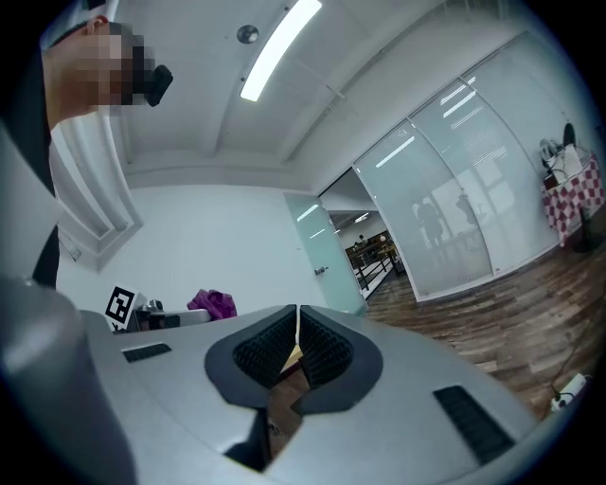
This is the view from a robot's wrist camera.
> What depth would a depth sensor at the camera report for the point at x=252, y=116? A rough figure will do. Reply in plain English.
1.8 m or so.
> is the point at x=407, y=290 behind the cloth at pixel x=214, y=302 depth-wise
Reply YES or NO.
YES.
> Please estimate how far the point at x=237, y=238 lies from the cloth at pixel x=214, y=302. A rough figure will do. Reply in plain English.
Best guess: 1.5 m.
